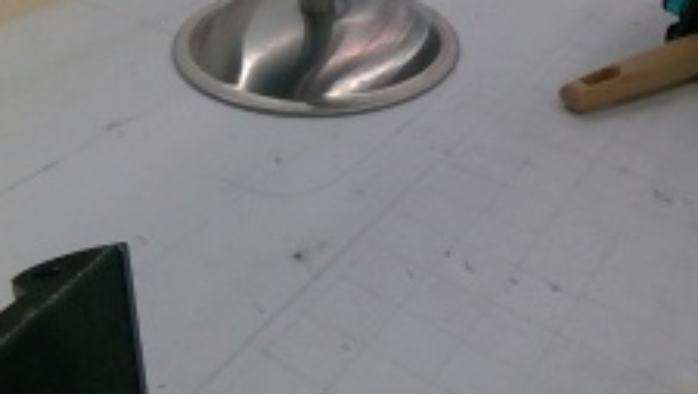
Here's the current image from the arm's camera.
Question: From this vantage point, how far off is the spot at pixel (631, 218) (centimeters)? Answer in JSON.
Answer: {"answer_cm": 25.9}

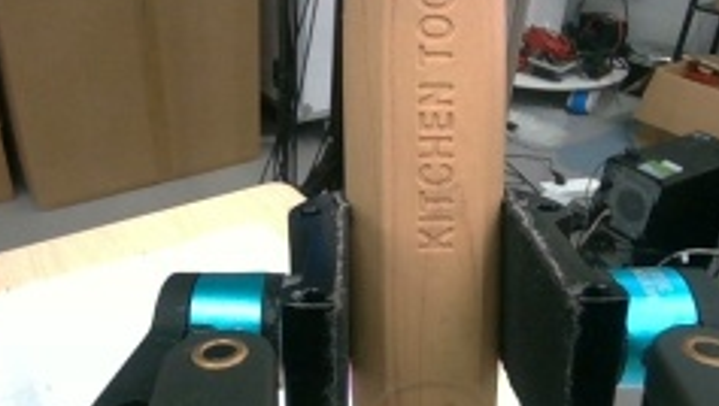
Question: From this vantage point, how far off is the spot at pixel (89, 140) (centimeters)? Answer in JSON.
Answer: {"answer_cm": 195.0}

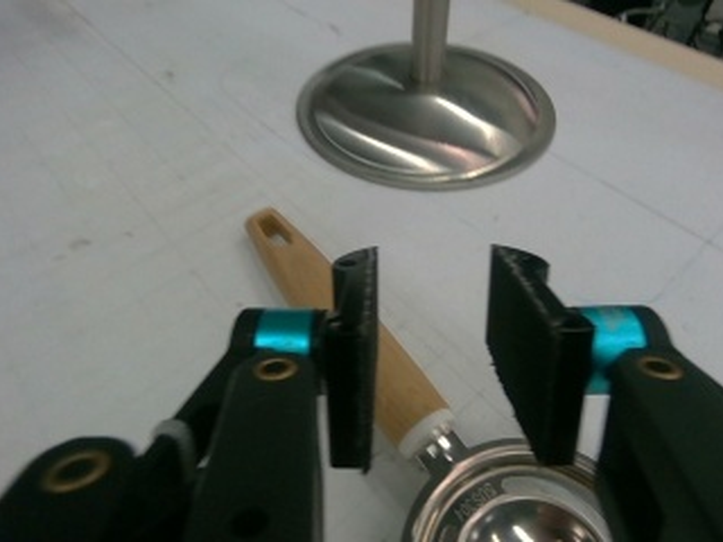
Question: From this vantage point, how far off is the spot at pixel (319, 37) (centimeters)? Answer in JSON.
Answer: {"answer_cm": 34.2}

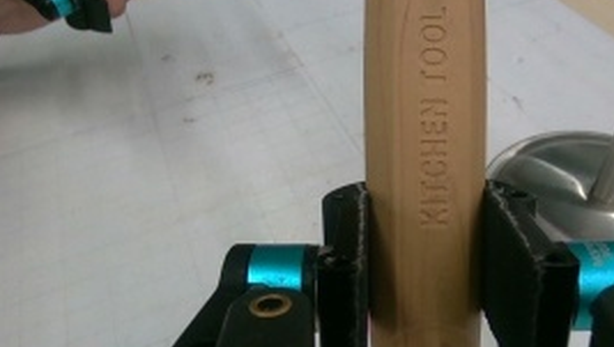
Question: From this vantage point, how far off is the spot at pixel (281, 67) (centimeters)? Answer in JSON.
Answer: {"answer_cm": 43.6}

